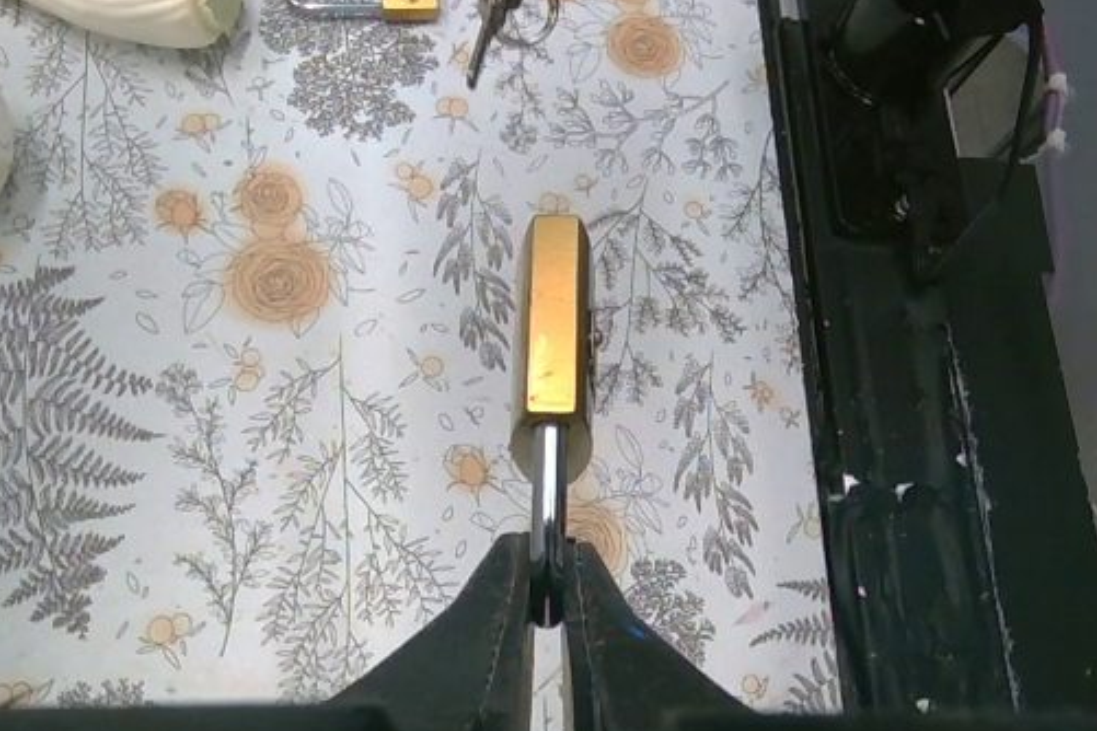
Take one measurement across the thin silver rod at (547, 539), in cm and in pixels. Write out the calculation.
Physical size: about 2.9 cm
Opposite edges: (545, 622), (552, 423)
Size in pixels = sqrt((552 - 545)^2 + (622 - 423)^2) = 199 px
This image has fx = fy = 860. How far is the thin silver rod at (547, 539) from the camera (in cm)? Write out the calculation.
Depth = focal length * physical size / size in pixels = 860 * 2.9 / 199 = 12.5 cm
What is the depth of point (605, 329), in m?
0.385
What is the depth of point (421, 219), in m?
0.389
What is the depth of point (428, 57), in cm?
41.5
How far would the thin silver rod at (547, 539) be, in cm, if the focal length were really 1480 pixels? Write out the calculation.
Depth = focal length * physical size / size in pixels = 1480 * 2.9 / 199 = 21.6 cm
